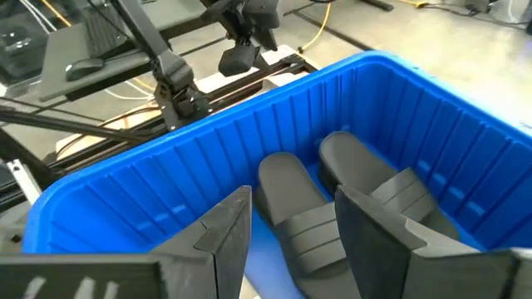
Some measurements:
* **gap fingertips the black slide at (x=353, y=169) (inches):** 13.8
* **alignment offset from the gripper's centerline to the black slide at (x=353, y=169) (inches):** right 4.8, down 5.0
